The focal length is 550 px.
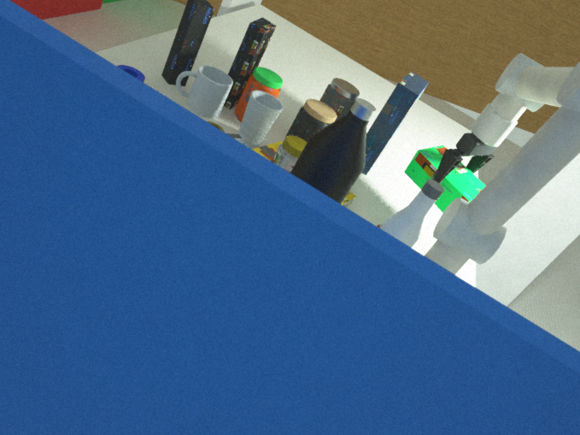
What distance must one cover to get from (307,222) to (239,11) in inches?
70.22

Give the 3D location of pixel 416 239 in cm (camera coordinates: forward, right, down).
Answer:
(88.5, 20.3, 3.6)

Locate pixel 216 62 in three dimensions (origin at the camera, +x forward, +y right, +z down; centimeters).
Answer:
(145.7, -19.5, -41.1)

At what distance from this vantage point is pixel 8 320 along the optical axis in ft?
1.27

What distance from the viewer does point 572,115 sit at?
71.1 cm

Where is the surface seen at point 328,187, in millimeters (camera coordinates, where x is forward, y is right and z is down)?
(759, 53, -41)

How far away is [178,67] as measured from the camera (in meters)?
1.21

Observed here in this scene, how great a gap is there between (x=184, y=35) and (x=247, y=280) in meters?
0.98

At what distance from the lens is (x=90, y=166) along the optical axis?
0.30m

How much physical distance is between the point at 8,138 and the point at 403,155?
4.407 ft

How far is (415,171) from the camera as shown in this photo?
123.1cm

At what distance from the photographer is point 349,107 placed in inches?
52.77

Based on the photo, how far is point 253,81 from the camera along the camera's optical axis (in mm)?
1202

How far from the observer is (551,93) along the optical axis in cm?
83.2

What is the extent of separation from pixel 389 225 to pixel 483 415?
596mm

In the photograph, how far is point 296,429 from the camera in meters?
0.35

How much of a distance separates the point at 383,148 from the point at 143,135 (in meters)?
1.06

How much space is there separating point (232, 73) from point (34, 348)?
3.096ft
